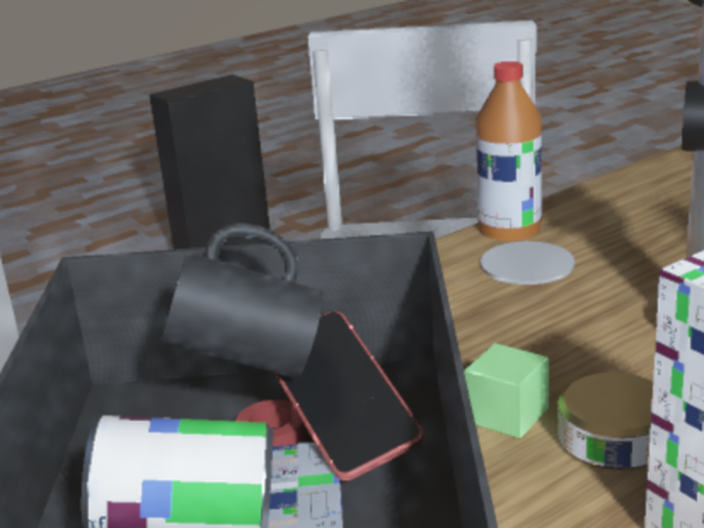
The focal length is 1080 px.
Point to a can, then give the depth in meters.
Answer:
[607, 419], 0.761 meters

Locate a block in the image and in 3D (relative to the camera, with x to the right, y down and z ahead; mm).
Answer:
(508, 389), at (117, 93, 796)

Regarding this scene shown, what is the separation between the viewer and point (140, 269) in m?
0.881

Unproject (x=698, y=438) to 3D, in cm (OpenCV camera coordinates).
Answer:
(20.6, 10.4, 63.3)

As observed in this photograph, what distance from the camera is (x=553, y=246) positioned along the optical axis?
110.9 centimetres

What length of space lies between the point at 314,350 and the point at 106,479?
0.718 ft

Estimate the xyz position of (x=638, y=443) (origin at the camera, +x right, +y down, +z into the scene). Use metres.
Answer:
(0.202, 0.127, 0.751)

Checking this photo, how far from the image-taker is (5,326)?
2.342 metres

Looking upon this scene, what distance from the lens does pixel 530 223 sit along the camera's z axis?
113.6 centimetres

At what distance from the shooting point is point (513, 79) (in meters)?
1.083

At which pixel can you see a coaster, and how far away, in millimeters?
(527, 263), 1076 millimeters

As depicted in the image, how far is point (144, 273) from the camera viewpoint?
88.2 cm

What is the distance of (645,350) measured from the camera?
2.996ft

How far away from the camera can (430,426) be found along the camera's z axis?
0.828 metres
